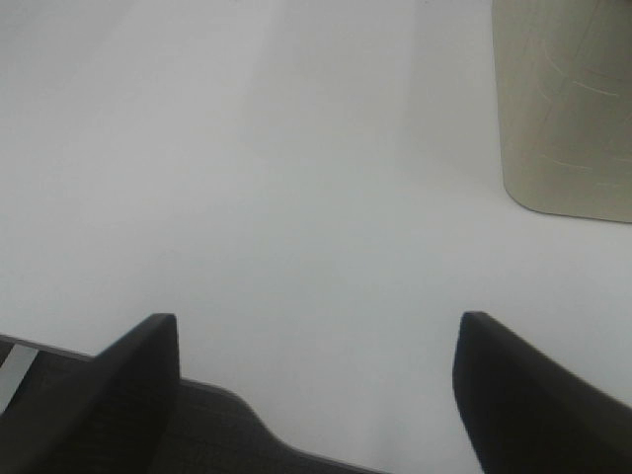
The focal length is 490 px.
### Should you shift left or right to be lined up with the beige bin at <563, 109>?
right

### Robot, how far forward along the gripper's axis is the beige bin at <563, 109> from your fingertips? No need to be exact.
0.22m

